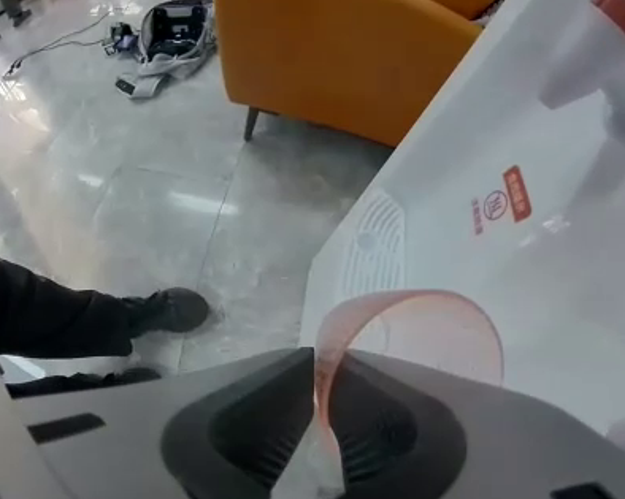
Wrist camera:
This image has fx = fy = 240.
I want the one farther from the camera, the point at (405, 60) or the point at (165, 129).
=> point at (165, 129)
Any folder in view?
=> No
Let me check the distance from the orange sofa at (329, 34) to the point at (489, 160). Use m. Roughly is fine.
=> 0.47
what depth is the point at (170, 97) at
Use m. Roughly is fine.
=> 0.74
